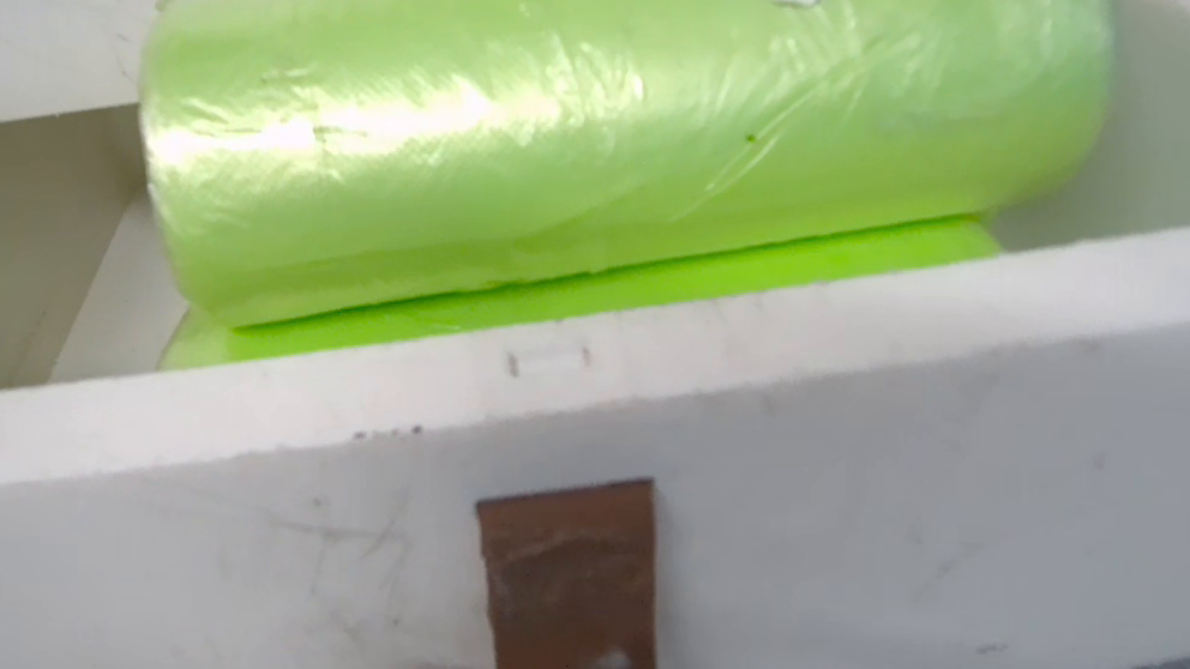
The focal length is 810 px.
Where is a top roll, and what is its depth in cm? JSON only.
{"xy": [440, 121], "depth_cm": 10.7}
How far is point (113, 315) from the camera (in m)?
0.21
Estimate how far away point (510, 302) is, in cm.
12.2
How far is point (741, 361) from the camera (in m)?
0.09
